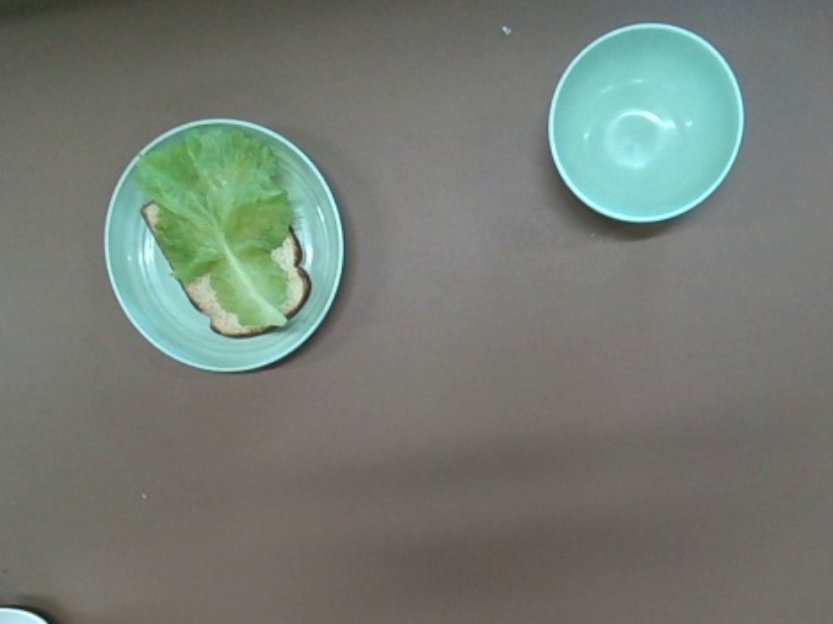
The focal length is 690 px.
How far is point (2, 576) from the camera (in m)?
0.639
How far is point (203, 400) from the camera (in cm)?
59.7
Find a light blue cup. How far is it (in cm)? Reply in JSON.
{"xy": [645, 112], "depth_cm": 51.6}
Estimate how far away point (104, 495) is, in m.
0.617
